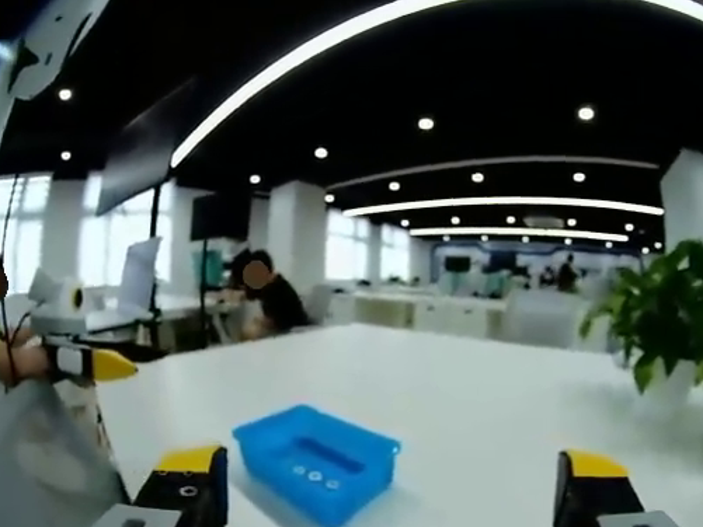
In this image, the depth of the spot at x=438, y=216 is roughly 4830 mm.
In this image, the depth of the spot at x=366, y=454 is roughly 293 mm.
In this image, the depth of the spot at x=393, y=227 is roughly 5197 mm.
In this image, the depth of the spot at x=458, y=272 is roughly 4829 mm.
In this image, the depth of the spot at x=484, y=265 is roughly 4692 mm.
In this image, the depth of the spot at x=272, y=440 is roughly 326 mm.
